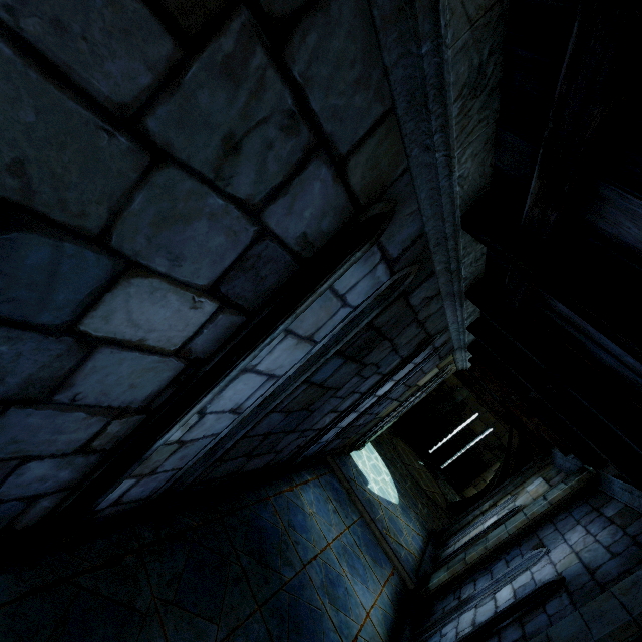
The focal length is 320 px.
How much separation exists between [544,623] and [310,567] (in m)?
2.85

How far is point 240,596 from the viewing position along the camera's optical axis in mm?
3533

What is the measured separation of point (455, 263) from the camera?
312 centimetres

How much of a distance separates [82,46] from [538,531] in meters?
7.54

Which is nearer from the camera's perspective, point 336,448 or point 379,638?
point 379,638

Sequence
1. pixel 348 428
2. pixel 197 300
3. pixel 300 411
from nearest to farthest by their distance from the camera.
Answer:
1. pixel 197 300
2. pixel 300 411
3. pixel 348 428

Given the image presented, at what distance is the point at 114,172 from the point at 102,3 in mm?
420

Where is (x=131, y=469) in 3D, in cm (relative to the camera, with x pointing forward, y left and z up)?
(254, 150, -118)

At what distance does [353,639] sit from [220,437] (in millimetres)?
3681

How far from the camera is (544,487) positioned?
711cm

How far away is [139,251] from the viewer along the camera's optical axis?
51.2 inches

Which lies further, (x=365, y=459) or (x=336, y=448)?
(x=365, y=459)

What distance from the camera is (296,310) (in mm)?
2256

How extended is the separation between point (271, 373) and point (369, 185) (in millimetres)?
1706

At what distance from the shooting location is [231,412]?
9.43 ft

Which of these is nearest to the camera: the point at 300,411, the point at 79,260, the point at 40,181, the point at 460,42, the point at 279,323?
the point at 40,181

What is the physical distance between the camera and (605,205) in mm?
1623

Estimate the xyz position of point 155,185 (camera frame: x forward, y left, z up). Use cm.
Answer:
(116, 60, 49)

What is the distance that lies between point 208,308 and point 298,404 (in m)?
2.28

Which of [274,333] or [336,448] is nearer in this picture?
[274,333]

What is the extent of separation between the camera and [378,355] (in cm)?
417

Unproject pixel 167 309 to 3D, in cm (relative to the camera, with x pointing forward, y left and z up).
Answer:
(160, 77, 6)

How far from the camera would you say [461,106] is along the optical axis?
1.54 m
